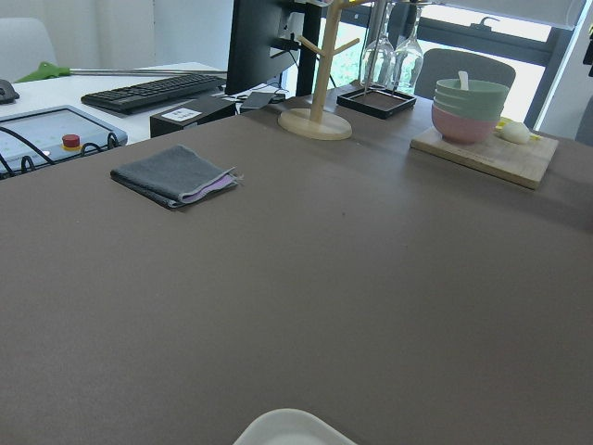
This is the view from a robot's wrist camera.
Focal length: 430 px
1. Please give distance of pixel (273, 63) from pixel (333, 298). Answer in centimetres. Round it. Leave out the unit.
77
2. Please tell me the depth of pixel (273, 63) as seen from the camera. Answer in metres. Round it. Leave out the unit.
1.04
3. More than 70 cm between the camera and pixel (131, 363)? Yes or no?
no
